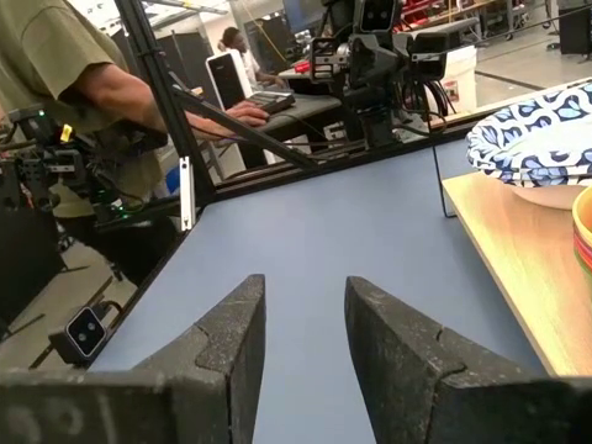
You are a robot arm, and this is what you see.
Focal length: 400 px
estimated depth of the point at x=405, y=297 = 0.367 m.
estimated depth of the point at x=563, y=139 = 0.388 m.
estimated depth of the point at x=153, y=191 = 0.947 m.
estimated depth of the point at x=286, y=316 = 0.372 m.
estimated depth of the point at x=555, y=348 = 0.216 m.
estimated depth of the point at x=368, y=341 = 0.085 m.
